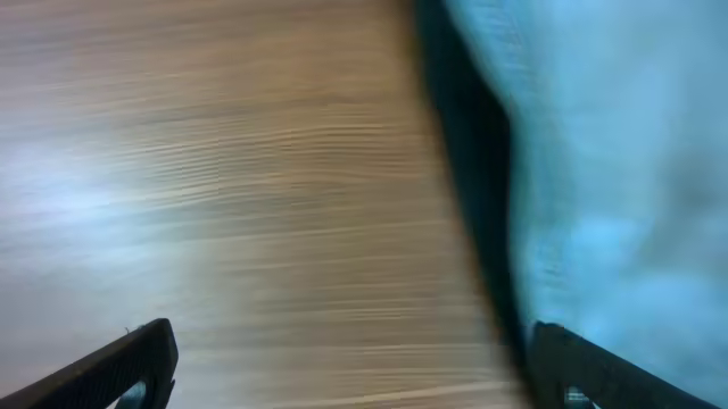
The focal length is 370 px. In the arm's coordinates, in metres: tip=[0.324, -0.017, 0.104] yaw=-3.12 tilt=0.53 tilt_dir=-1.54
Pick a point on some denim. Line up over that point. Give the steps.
Denim: pixel (602, 181)
Going straight down, the gripper lands at: (362, 283)
Gap right in the picture ≈ 0.137 m
Gap up in the picture ≈ 0.060 m
Picture right, in the arm's axes = (cos(yaw), sin(yaw)) = (cos(-3.12), sin(-3.12)) = (-1.000, -0.022)
Picture up, in the arm's axes = (-sin(yaw), cos(yaw)) = (0.022, -1.000)
Move = gap right · picture right + gap up · picture up = 0.137 · (-1.000, -0.022) + 0.060 · (0.022, -1.000) = (-0.136, -0.063) m
Goal = tip + move = (0.324, -0.017) + (-0.136, -0.063) = (0.188, -0.080) m
Length of the move = √((-0.136)² + (-0.063)²) = 0.150 m
Lined up already (within 0.02 m)? 0.150 ≥ 0.02, so no
